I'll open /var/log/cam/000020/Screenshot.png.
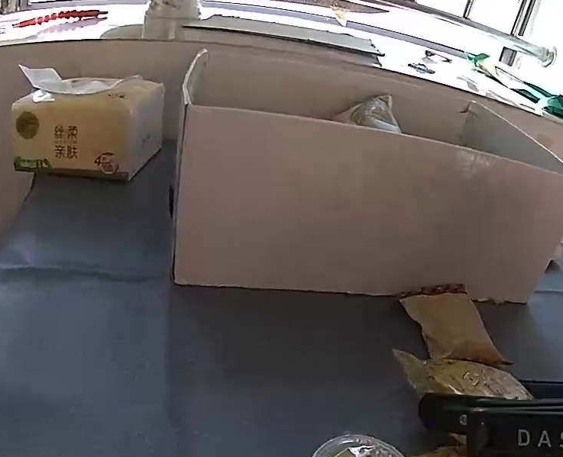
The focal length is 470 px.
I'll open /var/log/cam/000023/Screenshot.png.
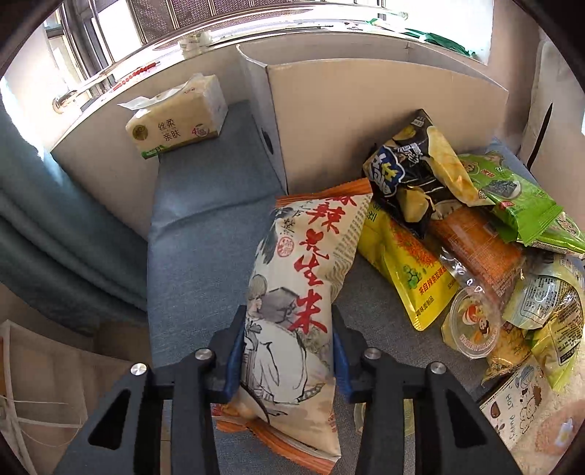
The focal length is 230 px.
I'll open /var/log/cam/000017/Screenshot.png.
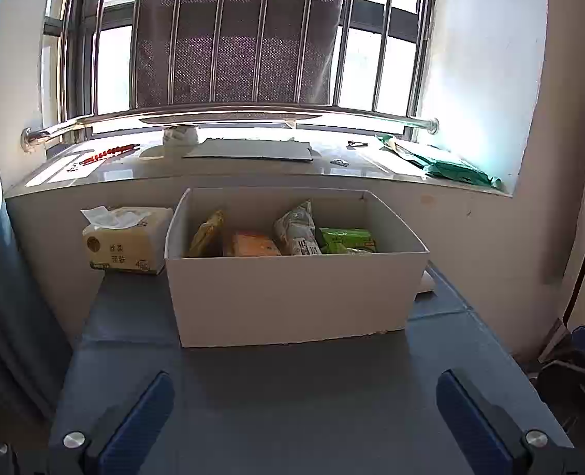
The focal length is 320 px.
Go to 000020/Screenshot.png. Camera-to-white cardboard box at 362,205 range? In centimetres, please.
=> Approx. 28.6 centimetres.
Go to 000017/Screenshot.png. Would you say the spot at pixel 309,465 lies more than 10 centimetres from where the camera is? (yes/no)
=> Yes.
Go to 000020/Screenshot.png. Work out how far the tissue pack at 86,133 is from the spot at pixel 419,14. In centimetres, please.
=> Approx. 77.8 centimetres.
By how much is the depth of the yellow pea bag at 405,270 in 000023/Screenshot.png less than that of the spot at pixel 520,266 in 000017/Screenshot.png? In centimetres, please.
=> 67.3 centimetres.
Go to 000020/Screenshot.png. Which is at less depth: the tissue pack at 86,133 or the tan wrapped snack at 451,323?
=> The tan wrapped snack.
